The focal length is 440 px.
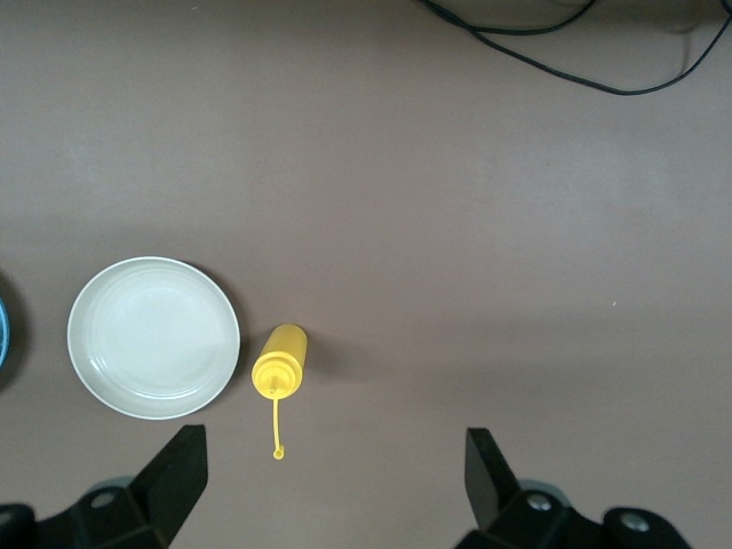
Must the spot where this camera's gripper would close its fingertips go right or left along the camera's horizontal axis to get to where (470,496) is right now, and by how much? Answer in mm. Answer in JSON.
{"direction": "right", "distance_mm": 43}

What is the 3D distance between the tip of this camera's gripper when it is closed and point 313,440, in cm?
44.7

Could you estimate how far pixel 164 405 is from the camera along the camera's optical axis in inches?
21.37

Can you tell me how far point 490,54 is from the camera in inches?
21.37

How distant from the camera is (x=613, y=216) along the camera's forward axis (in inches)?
22.77

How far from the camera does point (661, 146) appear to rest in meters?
0.574

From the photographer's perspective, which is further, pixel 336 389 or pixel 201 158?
pixel 336 389

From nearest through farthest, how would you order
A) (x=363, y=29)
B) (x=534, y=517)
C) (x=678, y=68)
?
(x=534, y=517) < (x=363, y=29) < (x=678, y=68)

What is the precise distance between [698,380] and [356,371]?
1.577ft

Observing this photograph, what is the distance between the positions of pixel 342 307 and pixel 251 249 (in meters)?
0.134

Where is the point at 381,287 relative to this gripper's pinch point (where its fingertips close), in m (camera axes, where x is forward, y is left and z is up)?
(0.398, -0.026, 0.045)

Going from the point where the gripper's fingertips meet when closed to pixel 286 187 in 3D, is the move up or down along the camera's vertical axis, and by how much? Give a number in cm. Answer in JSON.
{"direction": "up", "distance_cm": 16.9}

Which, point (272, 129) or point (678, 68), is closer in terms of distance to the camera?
point (272, 129)

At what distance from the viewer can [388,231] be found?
0.556 m

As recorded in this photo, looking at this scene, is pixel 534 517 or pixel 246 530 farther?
pixel 246 530

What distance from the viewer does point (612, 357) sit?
600 mm

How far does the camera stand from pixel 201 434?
0.148m

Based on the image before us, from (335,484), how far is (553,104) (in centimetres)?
56.8

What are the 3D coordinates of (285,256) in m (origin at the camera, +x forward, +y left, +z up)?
(0.549, 0.104, 0.024)

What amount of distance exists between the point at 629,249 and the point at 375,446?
0.427 metres

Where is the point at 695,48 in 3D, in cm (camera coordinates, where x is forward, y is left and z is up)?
(56.4, -41.9, 29.2)

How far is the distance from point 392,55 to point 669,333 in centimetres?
52.2

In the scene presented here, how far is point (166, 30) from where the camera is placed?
20.00 inches

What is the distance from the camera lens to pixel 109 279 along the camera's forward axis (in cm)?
52.0

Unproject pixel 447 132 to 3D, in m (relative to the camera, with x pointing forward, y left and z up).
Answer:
(0.549, -0.098, 0.179)

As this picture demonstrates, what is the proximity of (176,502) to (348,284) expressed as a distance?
0.437 metres

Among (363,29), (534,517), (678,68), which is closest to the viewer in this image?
(534,517)
